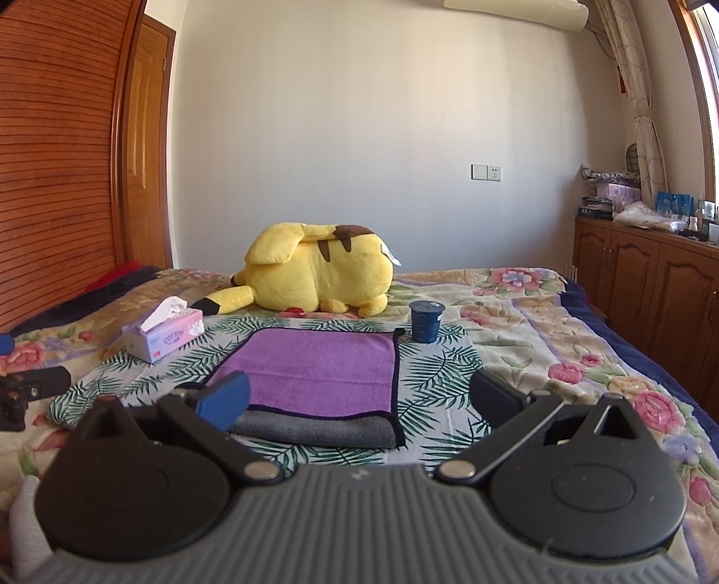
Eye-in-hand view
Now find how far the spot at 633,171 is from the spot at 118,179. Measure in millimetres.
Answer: 2450 millimetres.
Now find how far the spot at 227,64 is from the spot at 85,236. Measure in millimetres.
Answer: 1453 millimetres.
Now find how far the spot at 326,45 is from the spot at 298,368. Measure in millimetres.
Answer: 1790 millimetres.
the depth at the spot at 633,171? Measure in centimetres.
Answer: 134.1 centimetres.
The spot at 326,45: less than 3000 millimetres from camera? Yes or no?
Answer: Yes.
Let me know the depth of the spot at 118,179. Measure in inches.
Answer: 32.5 inches.
